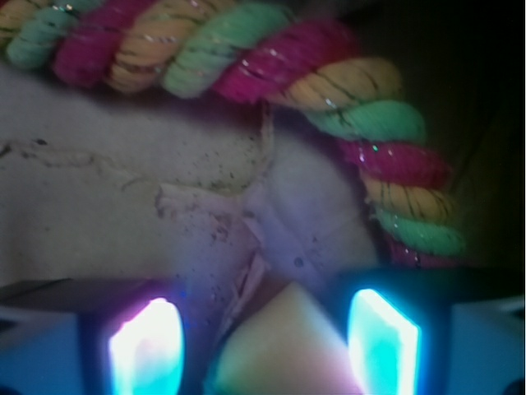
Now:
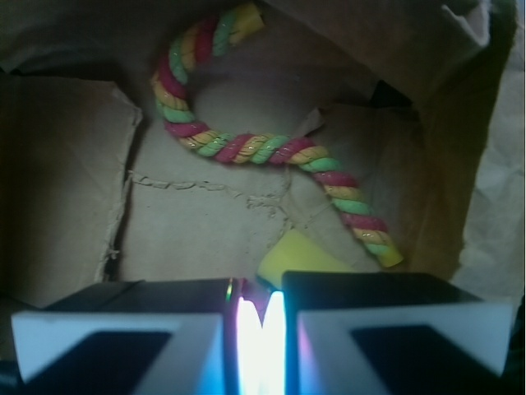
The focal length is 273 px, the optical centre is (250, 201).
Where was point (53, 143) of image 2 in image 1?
out of view
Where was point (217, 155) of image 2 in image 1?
[52, 62]
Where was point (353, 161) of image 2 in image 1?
[428, 117]
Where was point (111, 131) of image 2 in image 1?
out of view
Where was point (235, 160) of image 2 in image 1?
[110, 81]
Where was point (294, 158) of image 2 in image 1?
[300, 91]
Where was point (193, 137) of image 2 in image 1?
out of view
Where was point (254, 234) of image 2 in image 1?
[174, 280]
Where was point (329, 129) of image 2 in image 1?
[386, 24]
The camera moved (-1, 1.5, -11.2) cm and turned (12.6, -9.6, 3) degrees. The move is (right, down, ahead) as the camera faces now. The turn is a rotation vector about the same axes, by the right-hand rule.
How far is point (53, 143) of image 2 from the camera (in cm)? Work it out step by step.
In image 1: out of view, so can't triangulate
Estimated depth ≈ 17.1 cm
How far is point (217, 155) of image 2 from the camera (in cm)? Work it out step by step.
In image 1: (52, 62)
Lens distortion: too large to triangulate
Estimated depth ≈ 16.9 cm
